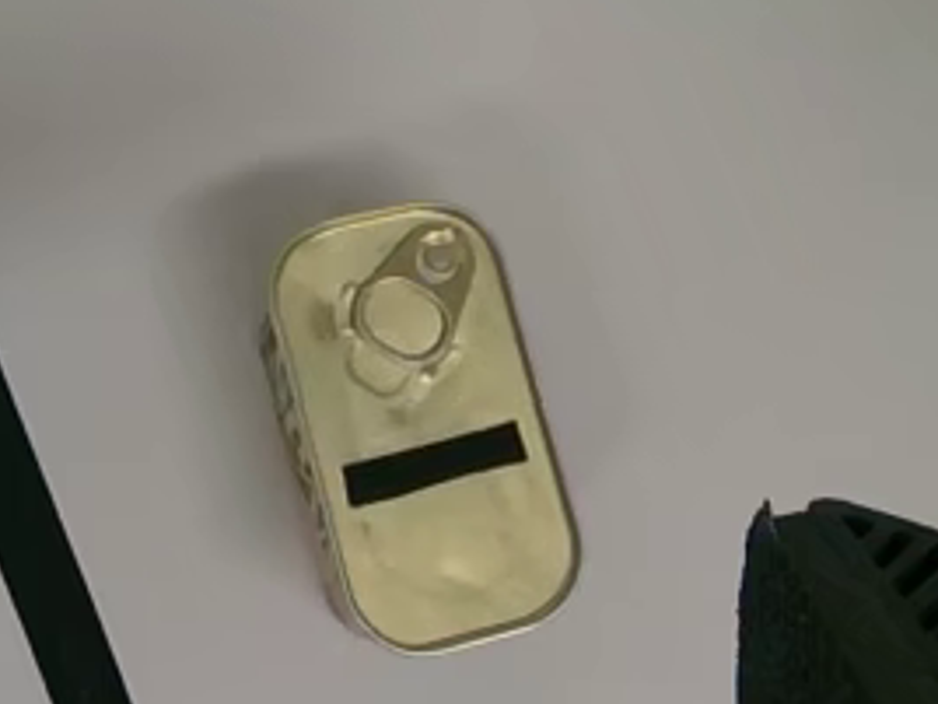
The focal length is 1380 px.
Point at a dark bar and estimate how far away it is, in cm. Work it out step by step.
Location: (435, 464)
Edge pixels: (347, 488), (520, 440)
Span in pixels = √((520 − 347)² + (488 − 440)²) = 180 px
Actual span ≈ 4.1 cm
Distance from the camera = focal length × actual span ÷ span in pixels = 1380 × 4.1 ÷ 180 = 31.4 cm
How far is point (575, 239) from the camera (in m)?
0.374
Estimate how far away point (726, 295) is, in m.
0.380
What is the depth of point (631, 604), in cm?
36.6
